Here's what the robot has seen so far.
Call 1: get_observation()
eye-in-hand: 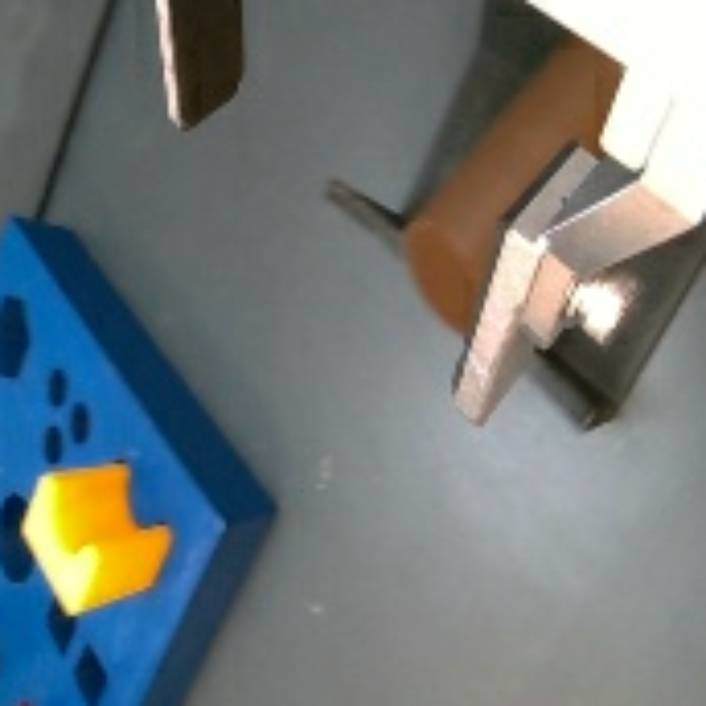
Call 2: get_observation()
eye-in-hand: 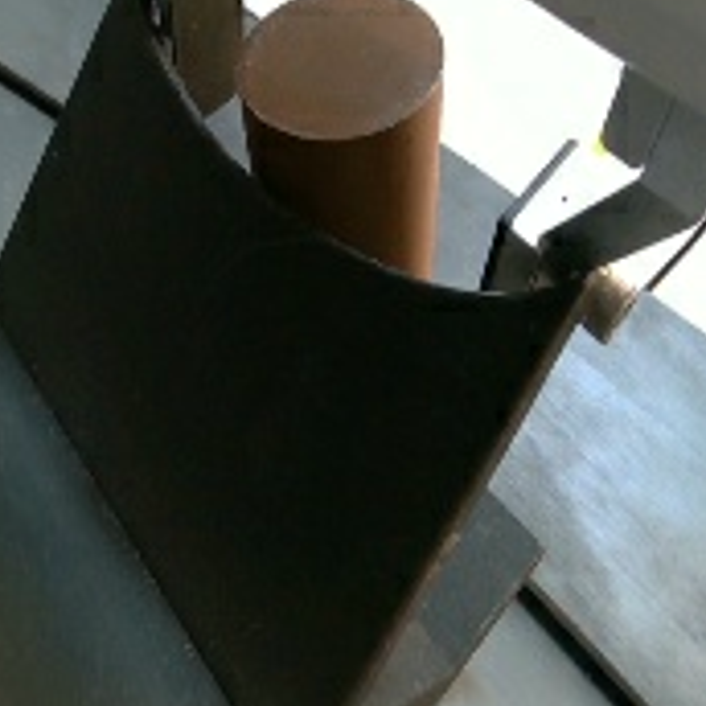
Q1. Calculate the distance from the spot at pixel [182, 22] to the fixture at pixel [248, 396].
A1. 0.069 m

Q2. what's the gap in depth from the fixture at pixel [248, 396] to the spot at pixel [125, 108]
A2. 0.024 m

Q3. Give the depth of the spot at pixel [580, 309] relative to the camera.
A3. 0.095 m

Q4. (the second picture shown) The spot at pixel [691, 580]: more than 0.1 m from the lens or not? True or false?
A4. true

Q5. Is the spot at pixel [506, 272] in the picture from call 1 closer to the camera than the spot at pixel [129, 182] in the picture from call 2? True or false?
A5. true

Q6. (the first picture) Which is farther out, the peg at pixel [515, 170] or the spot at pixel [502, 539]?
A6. the spot at pixel [502, 539]

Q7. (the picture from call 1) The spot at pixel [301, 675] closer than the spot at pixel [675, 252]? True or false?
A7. false

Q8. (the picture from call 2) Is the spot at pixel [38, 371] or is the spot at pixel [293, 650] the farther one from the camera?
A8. the spot at pixel [38, 371]

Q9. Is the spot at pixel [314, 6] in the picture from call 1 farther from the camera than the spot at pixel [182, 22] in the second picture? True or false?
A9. true

